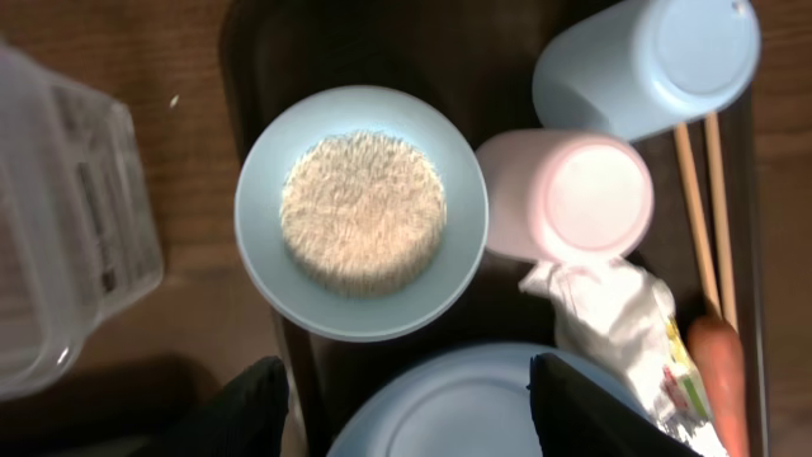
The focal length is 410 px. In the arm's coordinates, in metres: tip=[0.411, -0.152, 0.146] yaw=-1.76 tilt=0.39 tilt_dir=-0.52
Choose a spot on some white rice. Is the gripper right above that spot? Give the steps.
White rice: at (362, 194)
Going straight down, the gripper lands at: (374, 266)
Offset right in the picture ≈ -0.007 m
Offset up in the picture ≈ 0.040 m
Picture right, in the arm's axes = (cos(yaw), sin(yaw)) = (cos(-1.76), sin(-1.76)) = (-0.188, -0.982)
Picture up, in the arm's axes = (-sin(yaw), cos(yaw)) = (0.982, -0.188)
Move = offset right × picture right + offset up × picture up = -0.007 × (-0.188, -0.982) + 0.040 × (0.982, -0.188) = (0.041, -0.001) m
Goal = tip + move = (0.411, -0.152) + (0.041, -0.001) = (0.452, -0.153) m
Length of the move = √(0.041² + (-0.001)²) = 0.041 m
Lined up (within 0.02 m)? 0.041 ≥ 0.02, so no
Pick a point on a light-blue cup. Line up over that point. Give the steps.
Light-blue cup: at (345, 109)
Going straight down, the gripper lands at: (374, 266)
Offset right in the picture ≈ -0.015 m
Offset up in the picture ≈ 0.085 m
Picture right, in the arm's axes = (cos(yaw), sin(yaw)) = (cos(-1.76), sin(-1.76)) = (-0.188, -0.982)
Picture up, in the arm's axes = (-sin(yaw), cos(yaw)) = (0.982, -0.188)
Move = offset right × picture right + offset up × picture up = -0.015 × (-0.188, -0.982) + 0.085 × (0.982, -0.188) = (0.086, -0.001) m
Goal = tip + move = (0.411, -0.152) + (0.086, -0.001) = (0.497, -0.153) m
Length of the move = √(0.086² + (-0.001)²) = 0.086 m
Lined up to begin with (within 0.02 m)? 0.086 ≥ 0.02, so no
